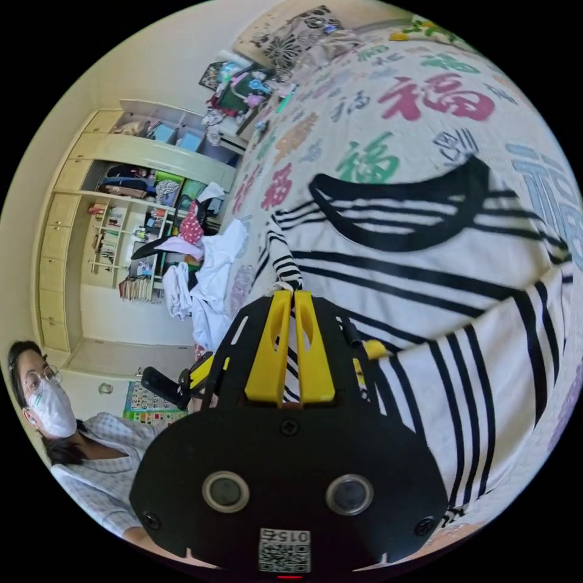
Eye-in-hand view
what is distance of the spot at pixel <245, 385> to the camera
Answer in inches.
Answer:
2.4
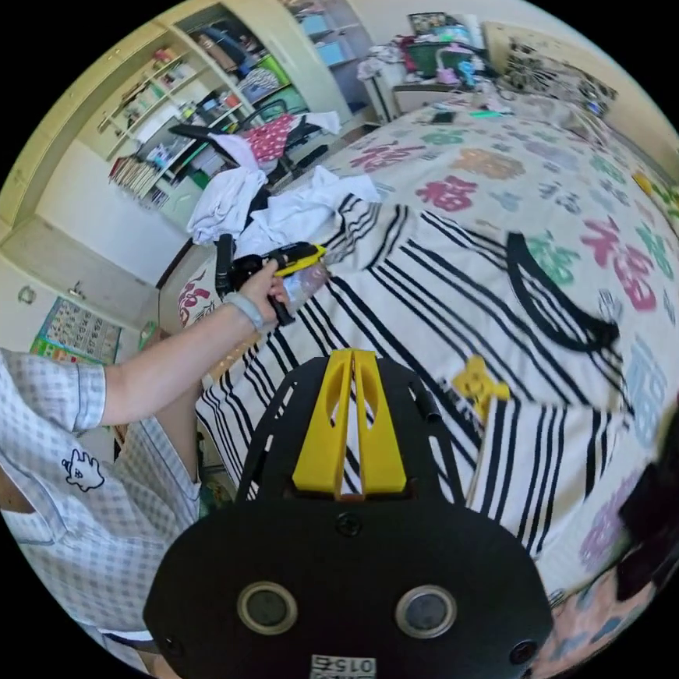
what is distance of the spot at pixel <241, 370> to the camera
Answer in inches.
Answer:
15.7
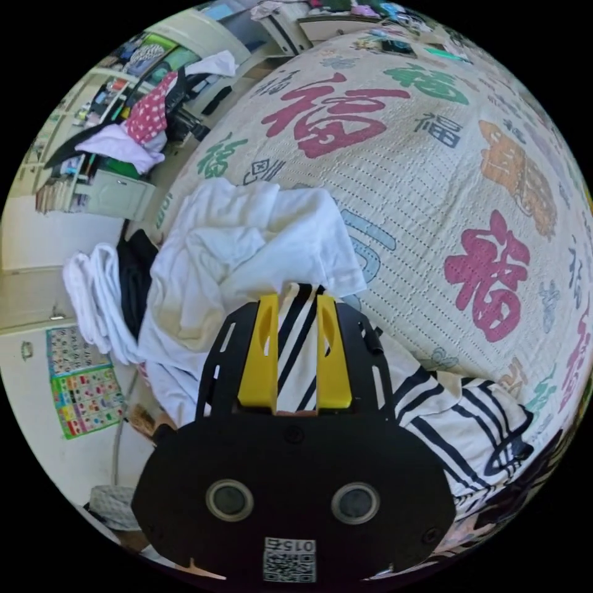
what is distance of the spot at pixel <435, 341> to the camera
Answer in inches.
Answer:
5.1
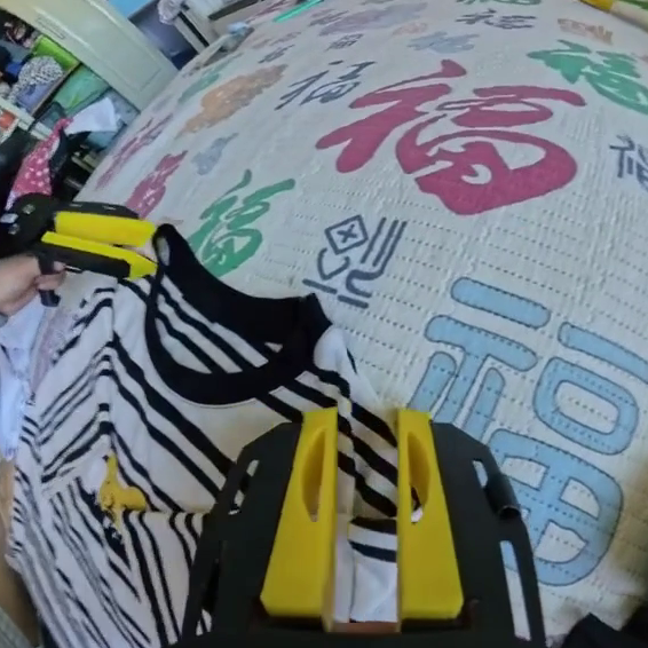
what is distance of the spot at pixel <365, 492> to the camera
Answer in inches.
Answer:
5.5
